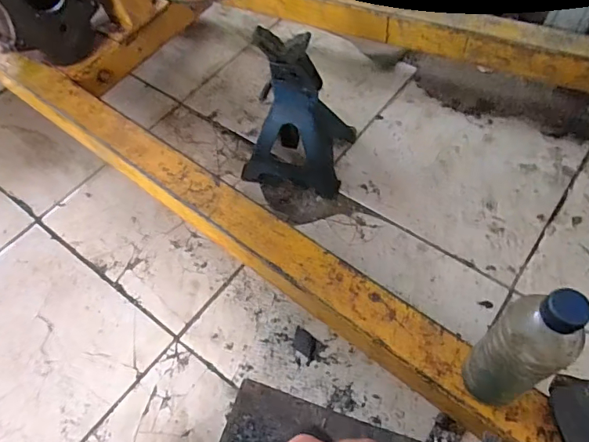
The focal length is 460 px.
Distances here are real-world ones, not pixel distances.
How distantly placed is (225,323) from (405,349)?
0.324 metres

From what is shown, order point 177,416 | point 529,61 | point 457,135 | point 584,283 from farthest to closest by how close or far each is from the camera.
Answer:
point 457,135 > point 529,61 > point 584,283 > point 177,416

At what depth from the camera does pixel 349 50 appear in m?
1.042

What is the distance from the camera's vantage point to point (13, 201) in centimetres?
91.7

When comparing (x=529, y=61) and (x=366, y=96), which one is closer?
(x=529, y=61)

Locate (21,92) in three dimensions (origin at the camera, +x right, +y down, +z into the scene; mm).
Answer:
(-537, -253, 900)

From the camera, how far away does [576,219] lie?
82.4 centimetres

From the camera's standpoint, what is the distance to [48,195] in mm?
919

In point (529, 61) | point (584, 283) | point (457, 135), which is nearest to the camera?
point (584, 283)

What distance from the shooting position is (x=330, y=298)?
612 mm

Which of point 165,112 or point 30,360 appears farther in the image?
point 165,112

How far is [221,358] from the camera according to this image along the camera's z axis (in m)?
0.735

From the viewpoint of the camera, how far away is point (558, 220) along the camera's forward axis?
0.824 meters

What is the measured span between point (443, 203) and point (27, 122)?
0.899 meters

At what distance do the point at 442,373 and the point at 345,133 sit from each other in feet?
1.787

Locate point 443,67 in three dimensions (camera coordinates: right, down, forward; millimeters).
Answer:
(336, -345, 1032)

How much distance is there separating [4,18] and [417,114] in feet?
2.495

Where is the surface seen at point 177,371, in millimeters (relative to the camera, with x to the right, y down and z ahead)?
(-186, 239, 726)

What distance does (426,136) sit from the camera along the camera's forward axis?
93.9 centimetres

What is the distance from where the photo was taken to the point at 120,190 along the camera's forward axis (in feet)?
2.990

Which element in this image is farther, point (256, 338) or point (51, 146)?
point (51, 146)

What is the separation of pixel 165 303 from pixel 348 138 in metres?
0.482

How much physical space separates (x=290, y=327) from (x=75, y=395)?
35.2cm
